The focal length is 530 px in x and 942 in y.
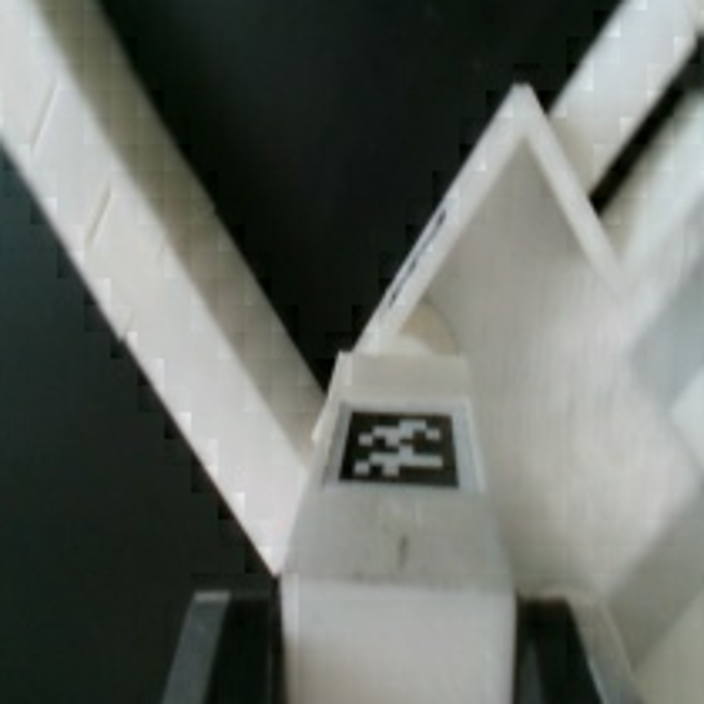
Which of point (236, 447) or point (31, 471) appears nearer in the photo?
point (236, 447)

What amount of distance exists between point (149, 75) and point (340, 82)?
59 mm

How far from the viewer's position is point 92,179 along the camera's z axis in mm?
141

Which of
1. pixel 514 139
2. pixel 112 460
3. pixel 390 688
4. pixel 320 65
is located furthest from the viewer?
pixel 112 460

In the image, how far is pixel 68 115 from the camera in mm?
140

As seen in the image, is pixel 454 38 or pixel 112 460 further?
pixel 112 460

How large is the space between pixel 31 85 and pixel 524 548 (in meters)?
0.156

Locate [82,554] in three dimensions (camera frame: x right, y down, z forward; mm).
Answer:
(-96, 41, 191)

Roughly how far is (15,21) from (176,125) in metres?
0.042

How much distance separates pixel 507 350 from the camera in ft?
0.503

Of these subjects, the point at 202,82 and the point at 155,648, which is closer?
the point at 202,82

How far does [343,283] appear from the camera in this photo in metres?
0.160

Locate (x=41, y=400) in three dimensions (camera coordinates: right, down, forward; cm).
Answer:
(-10.7, 0.9, 18.5)

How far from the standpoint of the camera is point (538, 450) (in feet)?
0.513

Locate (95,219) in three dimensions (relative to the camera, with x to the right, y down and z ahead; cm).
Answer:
(-6.8, -2.0, 14.2)

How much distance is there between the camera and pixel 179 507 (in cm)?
18.1

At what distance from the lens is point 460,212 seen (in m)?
0.133

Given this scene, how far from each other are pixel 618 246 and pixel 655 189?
0.012 metres

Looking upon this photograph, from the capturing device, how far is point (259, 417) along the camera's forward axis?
0.469 ft

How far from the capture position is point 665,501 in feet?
0.500

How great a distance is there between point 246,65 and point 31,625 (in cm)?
14.4

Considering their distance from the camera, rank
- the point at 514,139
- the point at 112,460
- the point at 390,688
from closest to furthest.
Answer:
the point at 390,688 < the point at 514,139 < the point at 112,460
